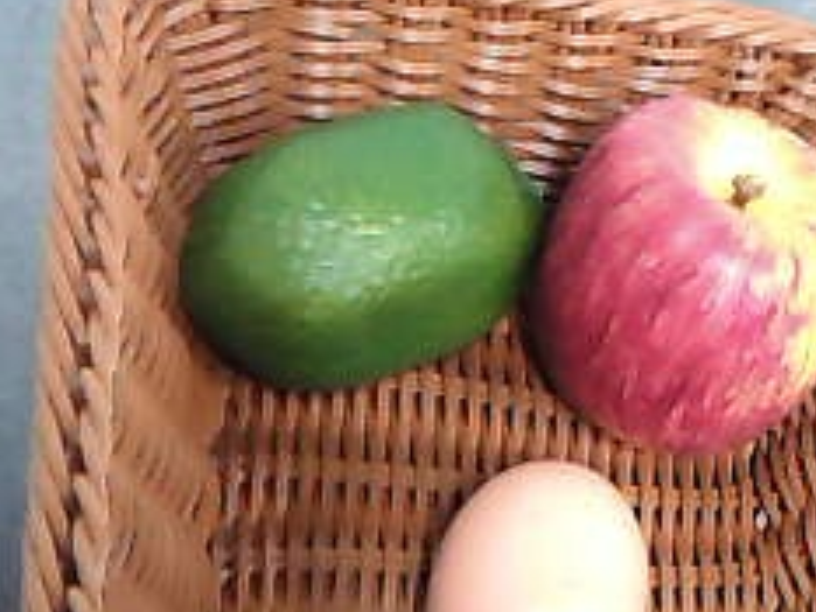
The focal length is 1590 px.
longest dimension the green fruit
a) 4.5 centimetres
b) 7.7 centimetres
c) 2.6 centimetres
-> b
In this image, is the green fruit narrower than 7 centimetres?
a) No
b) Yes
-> b
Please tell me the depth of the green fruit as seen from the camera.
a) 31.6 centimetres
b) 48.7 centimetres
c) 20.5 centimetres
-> a
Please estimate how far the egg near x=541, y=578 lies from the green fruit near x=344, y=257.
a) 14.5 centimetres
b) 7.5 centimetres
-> b
